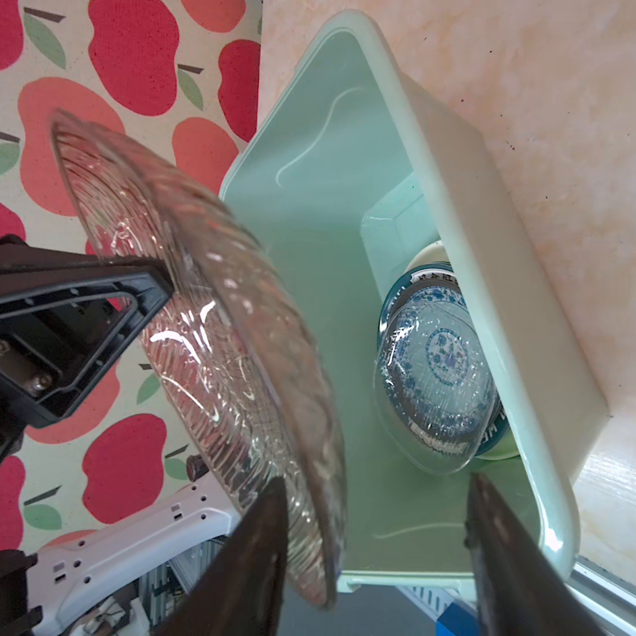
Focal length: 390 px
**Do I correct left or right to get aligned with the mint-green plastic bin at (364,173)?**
left

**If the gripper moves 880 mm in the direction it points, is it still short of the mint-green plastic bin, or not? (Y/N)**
N

